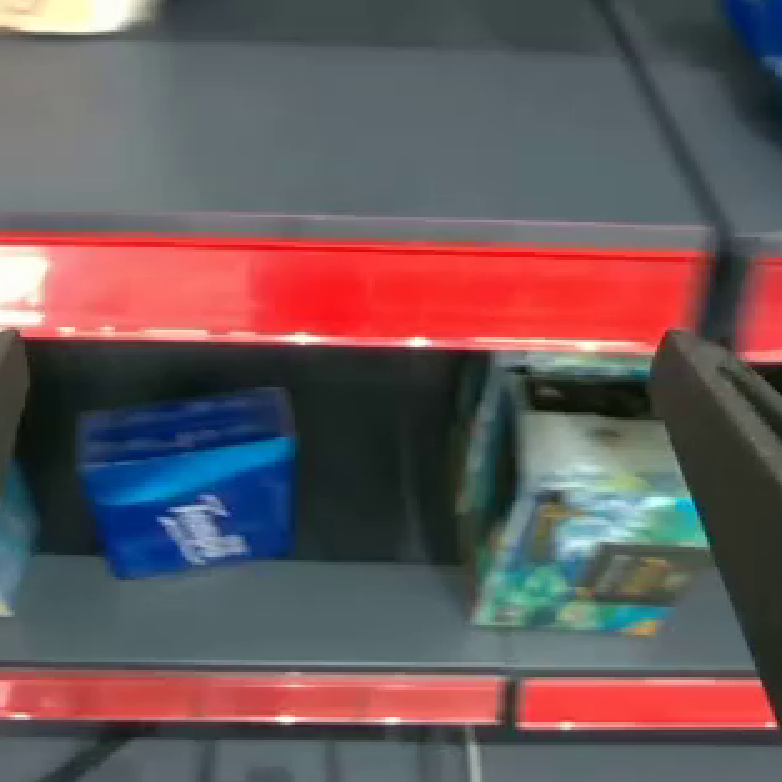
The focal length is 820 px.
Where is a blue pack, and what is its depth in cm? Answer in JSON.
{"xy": [183, 460], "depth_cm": 54.2}
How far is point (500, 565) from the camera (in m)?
0.54
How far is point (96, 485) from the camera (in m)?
0.55
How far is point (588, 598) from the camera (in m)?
0.56
